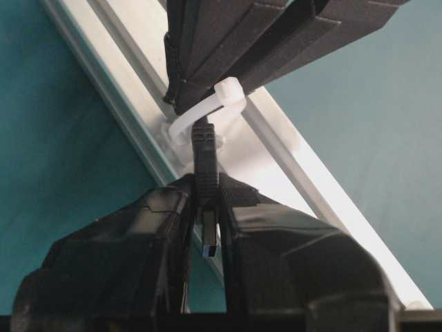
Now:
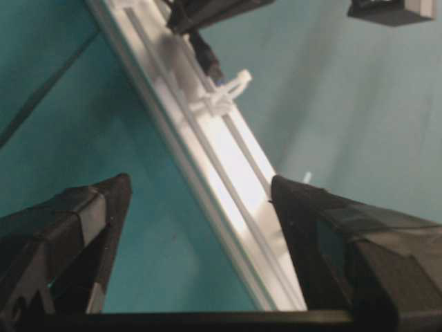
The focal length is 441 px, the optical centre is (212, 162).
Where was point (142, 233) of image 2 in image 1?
out of view
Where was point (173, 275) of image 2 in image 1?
out of view
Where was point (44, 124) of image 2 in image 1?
out of view
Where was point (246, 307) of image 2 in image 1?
out of view
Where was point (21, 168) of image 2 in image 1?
out of view
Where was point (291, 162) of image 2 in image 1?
out of view
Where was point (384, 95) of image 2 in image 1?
out of view
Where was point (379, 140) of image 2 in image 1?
out of view
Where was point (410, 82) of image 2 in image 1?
out of view
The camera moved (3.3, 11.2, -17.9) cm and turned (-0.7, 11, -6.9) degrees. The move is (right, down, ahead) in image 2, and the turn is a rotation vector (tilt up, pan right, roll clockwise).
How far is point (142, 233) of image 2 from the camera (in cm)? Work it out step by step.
Match in image 1: out of view, so can't triangulate
Depth by eye ≈ 31.3 cm
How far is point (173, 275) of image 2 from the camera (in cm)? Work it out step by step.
Match in image 1: out of view, so can't triangulate
Depth by eye ≈ 31.2 cm
